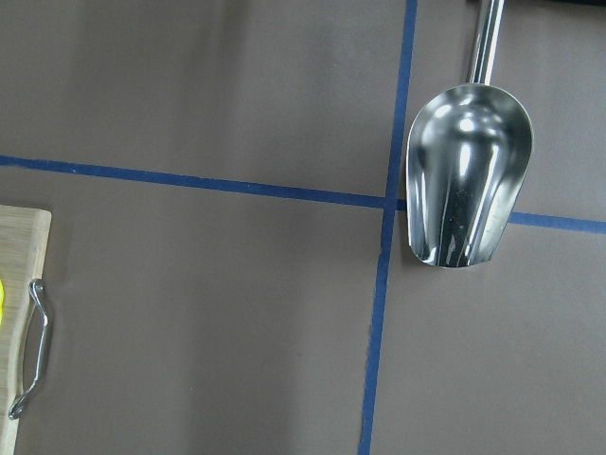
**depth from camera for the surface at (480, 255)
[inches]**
The camera is 14.1 in from the surface at (480, 255).

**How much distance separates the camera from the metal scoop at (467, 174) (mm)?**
355 mm.

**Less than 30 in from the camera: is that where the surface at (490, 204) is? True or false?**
true

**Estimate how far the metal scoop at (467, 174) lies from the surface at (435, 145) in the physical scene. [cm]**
Just about 3.5 cm.

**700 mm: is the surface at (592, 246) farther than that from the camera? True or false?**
false

